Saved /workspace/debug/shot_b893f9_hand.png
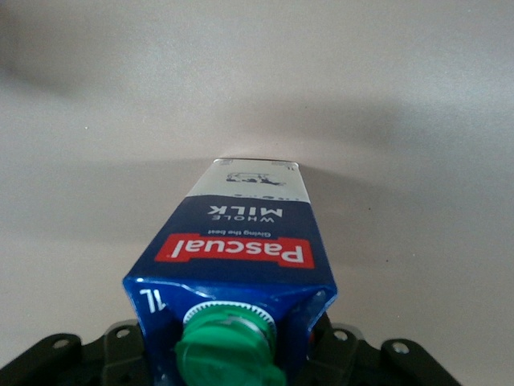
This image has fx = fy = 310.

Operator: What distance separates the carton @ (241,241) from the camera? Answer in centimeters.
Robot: 12.9 cm
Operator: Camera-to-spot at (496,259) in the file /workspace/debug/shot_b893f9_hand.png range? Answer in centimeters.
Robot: 30.3 cm
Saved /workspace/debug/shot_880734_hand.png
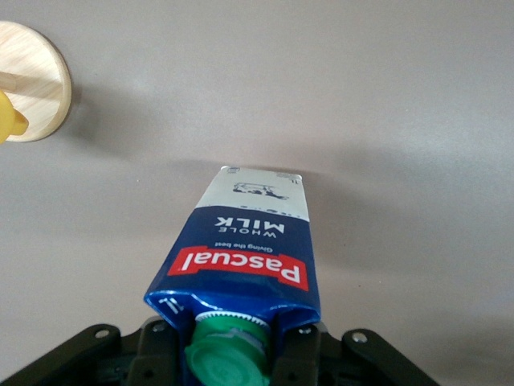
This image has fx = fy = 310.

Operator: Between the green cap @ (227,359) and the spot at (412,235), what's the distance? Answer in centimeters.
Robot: 33.7 cm
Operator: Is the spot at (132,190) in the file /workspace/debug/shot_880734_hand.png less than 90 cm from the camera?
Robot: yes
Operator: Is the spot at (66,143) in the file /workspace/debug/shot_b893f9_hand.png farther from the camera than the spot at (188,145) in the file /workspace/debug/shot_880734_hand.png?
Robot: no
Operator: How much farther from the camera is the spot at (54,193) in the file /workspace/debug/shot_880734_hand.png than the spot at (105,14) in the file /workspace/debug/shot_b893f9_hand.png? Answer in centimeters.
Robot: 14.0 cm
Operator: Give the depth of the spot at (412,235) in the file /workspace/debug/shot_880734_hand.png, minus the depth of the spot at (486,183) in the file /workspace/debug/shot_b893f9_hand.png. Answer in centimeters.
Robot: 10.0 cm
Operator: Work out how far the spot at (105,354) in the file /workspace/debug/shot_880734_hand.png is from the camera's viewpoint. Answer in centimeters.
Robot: 10.3 cm
